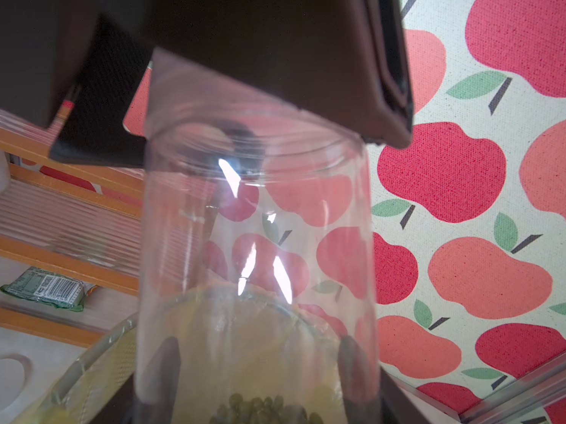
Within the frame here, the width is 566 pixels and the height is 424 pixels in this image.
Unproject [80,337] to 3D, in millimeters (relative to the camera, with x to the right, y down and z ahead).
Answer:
(-301, 174, 348)

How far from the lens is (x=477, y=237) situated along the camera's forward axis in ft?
1.615

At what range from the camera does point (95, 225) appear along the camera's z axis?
350 mm

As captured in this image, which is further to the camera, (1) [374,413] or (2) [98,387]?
(2) [98,387]

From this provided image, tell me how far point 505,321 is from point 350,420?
645 mm

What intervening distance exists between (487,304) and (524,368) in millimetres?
169

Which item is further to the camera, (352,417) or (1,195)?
(1,195)

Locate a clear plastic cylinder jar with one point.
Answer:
[256, 232]

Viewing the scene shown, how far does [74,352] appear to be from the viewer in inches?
13.68

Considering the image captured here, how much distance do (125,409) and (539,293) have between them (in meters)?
0.676

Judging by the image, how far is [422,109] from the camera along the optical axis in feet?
1.398

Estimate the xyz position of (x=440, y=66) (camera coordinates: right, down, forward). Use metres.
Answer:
(0.231, -0.201, 0.403)

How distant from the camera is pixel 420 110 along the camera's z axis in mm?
427

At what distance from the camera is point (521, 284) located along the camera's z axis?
0.512m

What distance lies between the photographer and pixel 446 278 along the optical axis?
53.1 centimetres

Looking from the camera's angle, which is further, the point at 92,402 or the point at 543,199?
the point at 543,199

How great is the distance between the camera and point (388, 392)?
0.236 ft

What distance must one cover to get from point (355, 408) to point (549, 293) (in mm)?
636
